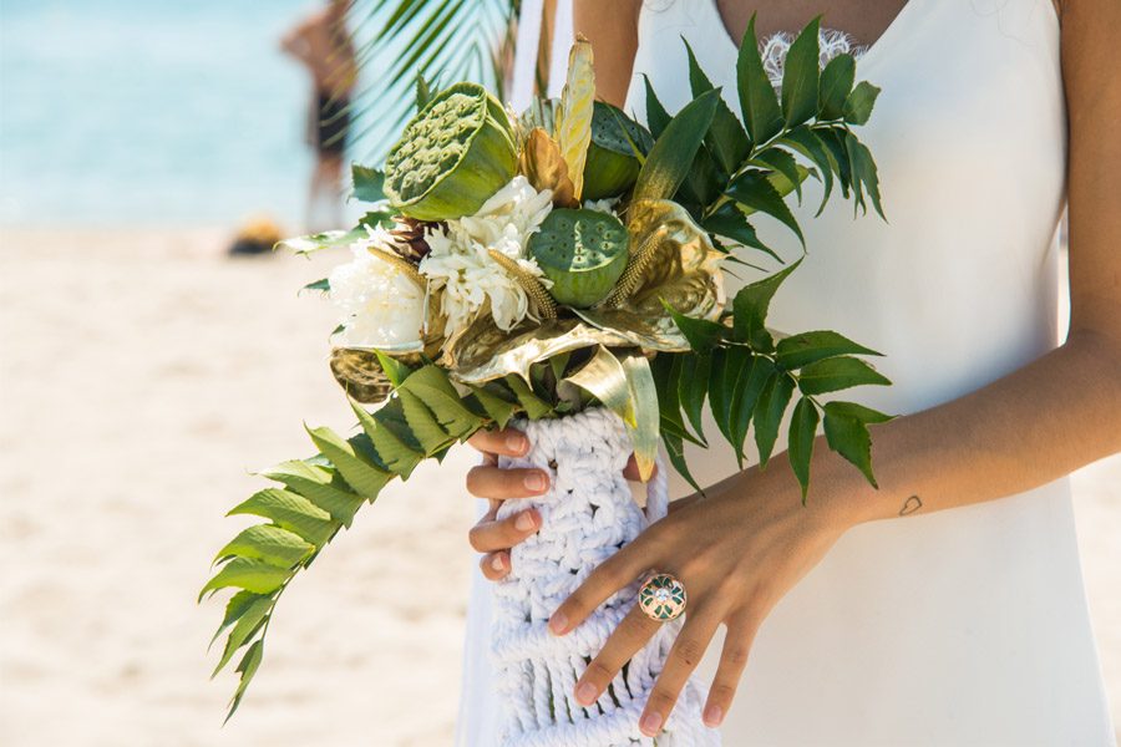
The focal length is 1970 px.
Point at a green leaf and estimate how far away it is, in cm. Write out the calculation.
Pixel: (723, 122)
Edge pixels: (683, 37), (739, 167)
Size in the image = √((739 - 683)² + (167 - 37)²) = 142 px
Physical size ≈ 7.4 cm
Depth = focal length · physical size / size in the image = 1970 · 7.4 / 142 = 102.7 cm
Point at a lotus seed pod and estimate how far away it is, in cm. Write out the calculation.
Pixel: (451, 156)
Edge pixels: (401, 212), (498, 103)
Size in the image = √((498 - 401)² + (212 - 103)²) = 146 px
Physical size ≈ 7.3 cm
Depth = focal length · physical size / size in the image = 1970 · 7.3 / 146 = 98.5 cm
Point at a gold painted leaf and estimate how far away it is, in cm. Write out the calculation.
Pixel: (577, 112)
Edge pixels: (576, 198), (581, 35)
Size in the image = √((581 - 576)² + (198 - 35)²) = 163 px
Physical size ≈ 8.2 cm
Depth = focal length · physical size / size in the image = 1970 · 8.2 / 163 = 99.1 cm
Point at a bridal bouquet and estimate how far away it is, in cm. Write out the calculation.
Pixel: (568, 295)
Edge pixels: (204, 589), (877, 91)
Size in the image = √((877 - 204)² + (589 - 91)²) = 837 px
Physical size ≈ 42.7 cm
Depth = focal length · physical size / size in the image = 1970 · 42.7 / 837 = 100.5 cm
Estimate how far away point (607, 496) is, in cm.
105.3
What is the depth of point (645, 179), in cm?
100.9
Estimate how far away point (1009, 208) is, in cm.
118.8
